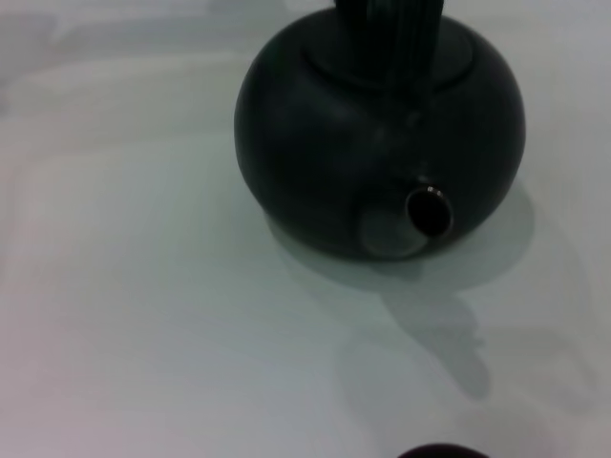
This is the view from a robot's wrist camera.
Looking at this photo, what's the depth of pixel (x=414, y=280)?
26.5 centimetres

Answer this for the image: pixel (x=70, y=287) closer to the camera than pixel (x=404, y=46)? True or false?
False

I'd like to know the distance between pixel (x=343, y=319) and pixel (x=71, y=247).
13.2 centimetres

